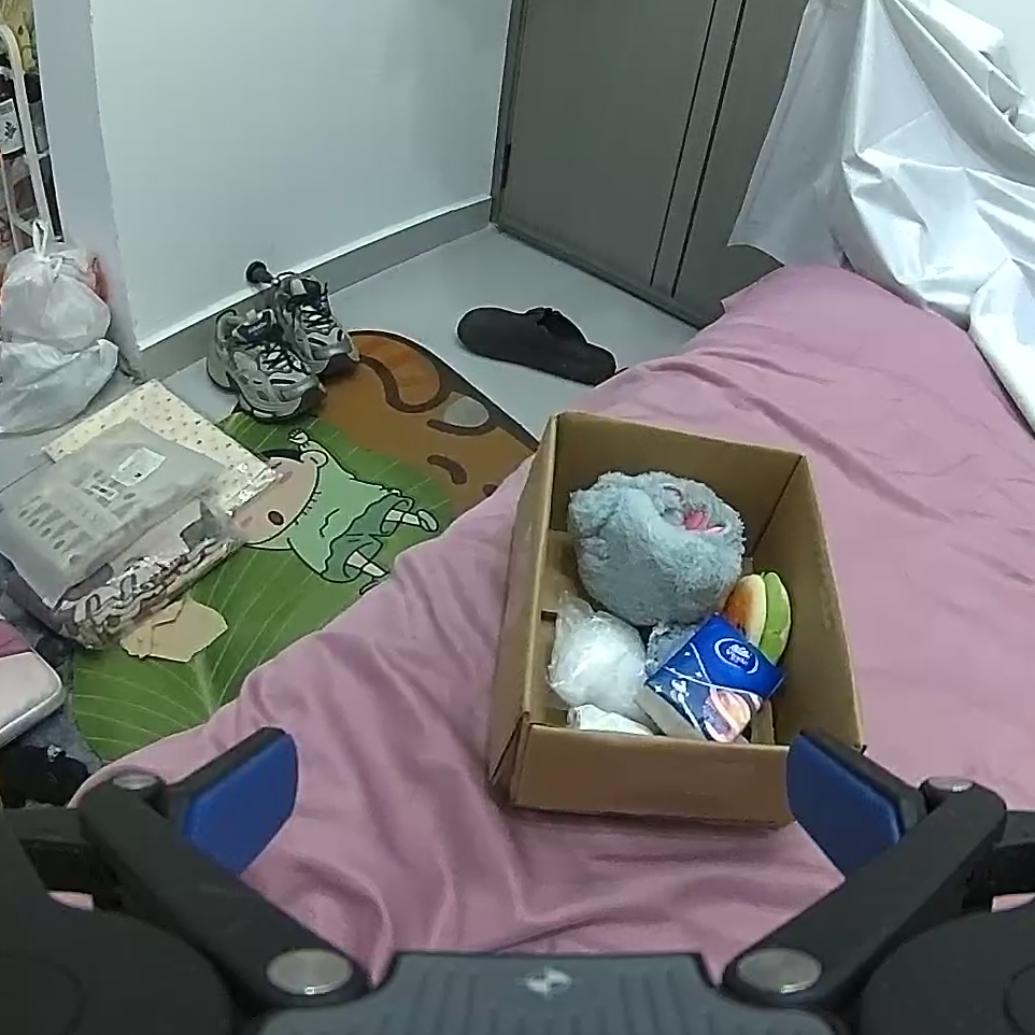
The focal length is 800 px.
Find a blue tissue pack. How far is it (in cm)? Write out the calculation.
Location: (705, 694)
Edge pixels: (672, 654), (748, 726)
Size in pixels = √((748 - 672)² + (726 - 654)²) = 105 px
Physical size ≈ 5.0 cm
Distance = focal length · physical size / size in pixels = 800 · 5.0 / 105 = 38.1 cm
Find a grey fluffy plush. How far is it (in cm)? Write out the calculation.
Location: (646, 568)
Edge pixels: (576, 549), (741, 549)
Size in pixels = 741 - 576 = 165 px
Physical size ≈ 8.9 cm
Distance = focal length · physical size / size in pixels = 800 · 8.9 / 165 = 43.2 cm
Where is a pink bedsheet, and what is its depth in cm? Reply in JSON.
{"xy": [1028, 632], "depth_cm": 47.0}
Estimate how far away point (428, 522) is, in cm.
106.4
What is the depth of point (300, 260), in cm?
134.4
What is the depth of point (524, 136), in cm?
151.6
